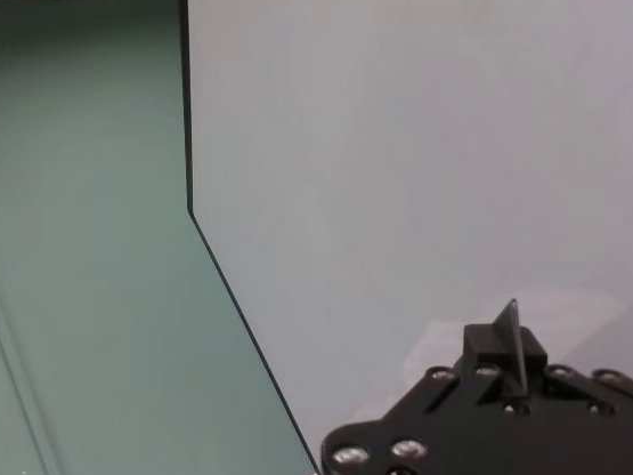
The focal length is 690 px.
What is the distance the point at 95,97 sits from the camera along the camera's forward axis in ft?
5.870

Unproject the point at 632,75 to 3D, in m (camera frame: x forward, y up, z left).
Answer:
(0.194, 0.045, -0.088)

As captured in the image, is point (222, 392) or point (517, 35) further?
point (222, 392)

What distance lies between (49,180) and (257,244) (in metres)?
1.150

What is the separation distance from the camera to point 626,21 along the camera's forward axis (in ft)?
0.622

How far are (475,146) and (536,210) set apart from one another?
3.8 cm

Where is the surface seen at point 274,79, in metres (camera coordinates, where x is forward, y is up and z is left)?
(0.458, 0.105, 0.028)

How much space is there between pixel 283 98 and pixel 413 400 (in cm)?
34.7

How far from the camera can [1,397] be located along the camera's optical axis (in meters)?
1.432

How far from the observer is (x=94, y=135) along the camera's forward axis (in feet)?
5.709

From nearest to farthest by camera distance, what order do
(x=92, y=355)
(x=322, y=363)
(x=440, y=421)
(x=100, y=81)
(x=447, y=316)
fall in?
1. (x=440, y=421)
2. (x=447, y=316)
3. (x=322, y=363)
4. (x=92, y=355)
5. (x=100, y=81)

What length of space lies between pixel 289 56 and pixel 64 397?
48.61 inches

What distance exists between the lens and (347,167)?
40.0 centimetres

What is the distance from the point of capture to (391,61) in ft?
1.019

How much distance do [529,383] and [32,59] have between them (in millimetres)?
1894

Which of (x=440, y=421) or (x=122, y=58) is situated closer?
(x=440, y=421)

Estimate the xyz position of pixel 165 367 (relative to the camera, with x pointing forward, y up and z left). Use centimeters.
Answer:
(152.1, -28.3, 33.0)

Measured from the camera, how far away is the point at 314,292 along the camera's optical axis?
55.7cm

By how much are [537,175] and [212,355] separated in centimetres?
137.2

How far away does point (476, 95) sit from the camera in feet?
0.860

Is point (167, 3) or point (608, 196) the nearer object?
point (608, 196)

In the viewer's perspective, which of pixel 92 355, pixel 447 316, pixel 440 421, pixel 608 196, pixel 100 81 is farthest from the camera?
pixel 100 81

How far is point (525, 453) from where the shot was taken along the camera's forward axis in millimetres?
110
